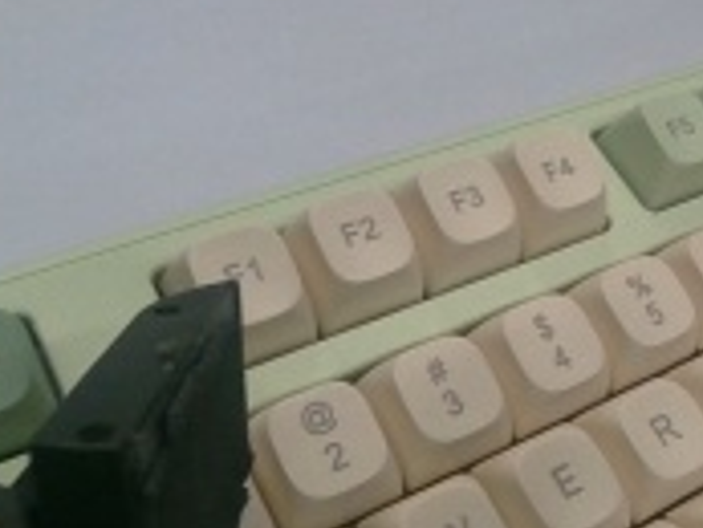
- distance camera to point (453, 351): 0.125 meters.
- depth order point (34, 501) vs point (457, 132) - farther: Point (457, 132).
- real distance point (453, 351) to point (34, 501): 0.069 meters.
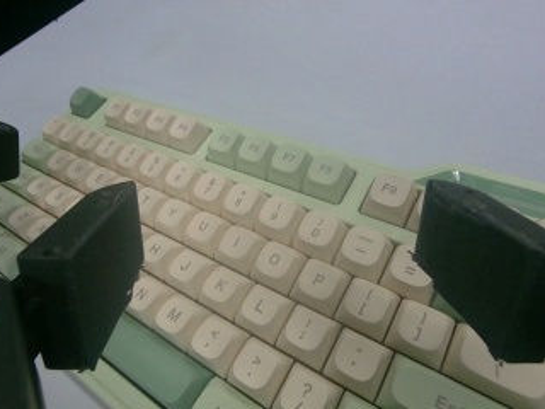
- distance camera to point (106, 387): 0.136 meters.
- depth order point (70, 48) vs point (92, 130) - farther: Point (70, 48).
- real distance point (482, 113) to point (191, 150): 0.169 meters.
